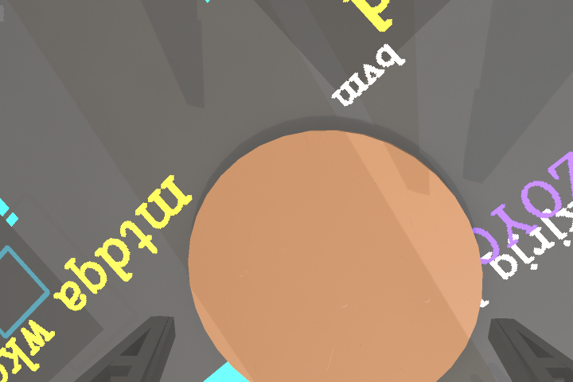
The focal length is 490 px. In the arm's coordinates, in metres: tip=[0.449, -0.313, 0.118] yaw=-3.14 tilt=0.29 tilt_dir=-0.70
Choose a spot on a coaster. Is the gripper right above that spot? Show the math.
Coaster: at (335, 263)
Going straight down, the gripper lands at: (350, 274)
Gap right in the picture ≈ -0.004 m
Gap up in the picture ≈ 0.003 m
Picture right, in the arm's axes = (cos(yaw), sin(yaw)) = (cos(-3.14), sin(-3.14)) = (-1.000, -0.002)
Picture up, in the arm's axes = (-sin(yaw), cos(yaw)) = (0.002, -1.000)
Move = gap right × picture right + gap up × picture up = -0.004 × (-1.000, -0.002) + 0.003 × (0.002, -1.000) = (0.004, -0.003) m
Goal = tip + move = (0.449, -0.313) + (0.004, -0.003) = (0.453, -0.316) m
Length of the move = √(0.004² + (-0.003)²) = 0.005 m
Lined up (within 0.02 m)? 0.005 < 0.02, so yes
